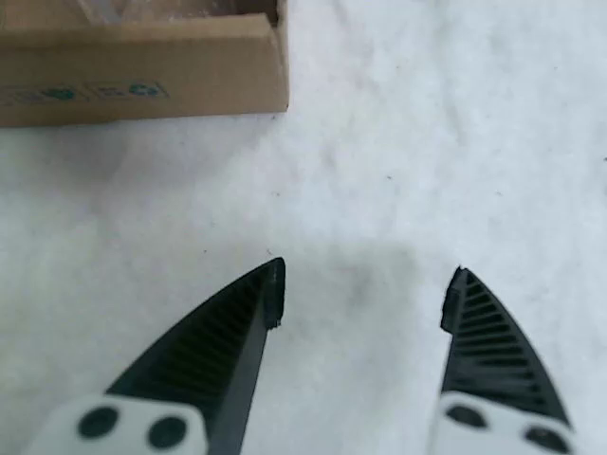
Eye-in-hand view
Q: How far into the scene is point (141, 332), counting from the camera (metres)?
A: 0.16
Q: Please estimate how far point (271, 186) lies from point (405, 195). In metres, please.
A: 0.05
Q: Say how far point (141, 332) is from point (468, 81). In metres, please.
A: 0.16
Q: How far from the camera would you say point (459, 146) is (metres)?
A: 0.17
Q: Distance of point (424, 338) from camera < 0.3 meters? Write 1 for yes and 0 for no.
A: 1
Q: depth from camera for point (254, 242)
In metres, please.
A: 0.17
